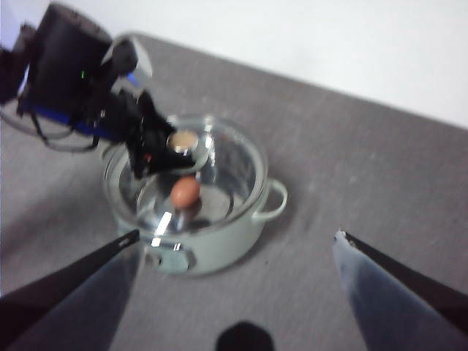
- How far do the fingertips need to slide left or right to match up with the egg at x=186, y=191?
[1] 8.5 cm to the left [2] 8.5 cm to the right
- 1
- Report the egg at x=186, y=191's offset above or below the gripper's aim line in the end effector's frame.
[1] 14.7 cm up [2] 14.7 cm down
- 2
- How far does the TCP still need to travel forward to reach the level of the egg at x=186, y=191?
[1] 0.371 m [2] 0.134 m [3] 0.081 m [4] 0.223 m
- 1
